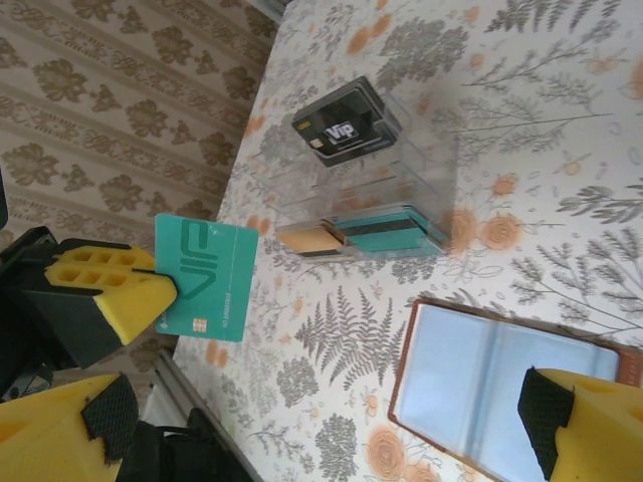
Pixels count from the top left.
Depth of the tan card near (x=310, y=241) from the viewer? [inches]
~16.4 in
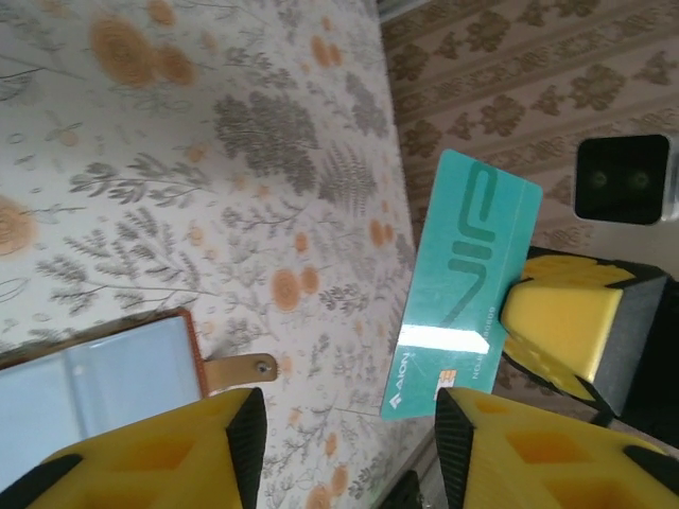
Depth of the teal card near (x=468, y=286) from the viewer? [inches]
~5.4 in
